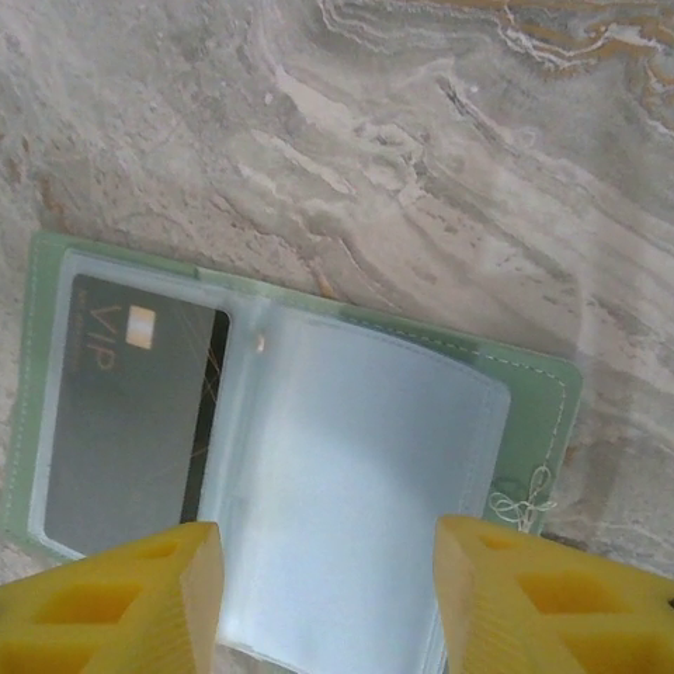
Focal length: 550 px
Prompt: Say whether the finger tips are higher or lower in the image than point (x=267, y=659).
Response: The finger tips are higher in the image.

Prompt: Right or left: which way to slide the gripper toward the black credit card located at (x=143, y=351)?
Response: I'm going with left.

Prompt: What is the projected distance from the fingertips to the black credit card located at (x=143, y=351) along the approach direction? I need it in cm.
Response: Around 6.8 centimetres forward.

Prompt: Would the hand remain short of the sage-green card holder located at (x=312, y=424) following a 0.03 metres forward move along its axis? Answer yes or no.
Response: Yes.

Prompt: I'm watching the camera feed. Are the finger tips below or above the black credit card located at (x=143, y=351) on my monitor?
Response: The finger tips appear below the black credit card located at (x=143, y=351) in the image.

